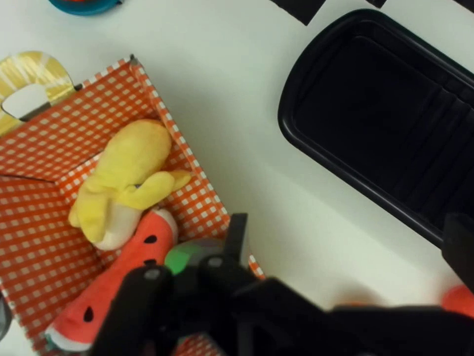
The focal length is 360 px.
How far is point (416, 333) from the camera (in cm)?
8.8
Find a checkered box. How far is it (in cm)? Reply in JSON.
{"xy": [23, 172], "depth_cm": 34.2}
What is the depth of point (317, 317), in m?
0.085
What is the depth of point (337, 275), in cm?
36.6
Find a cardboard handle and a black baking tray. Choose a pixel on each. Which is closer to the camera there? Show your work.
Cardboard handle: pixel (27, 68), depth ≈ 27.5 cm
Black baking tray: pixel (438, 147), depth ≈ 36.7 cm
Comparison: 27.5 < 36.7
Answer: cardboard handle
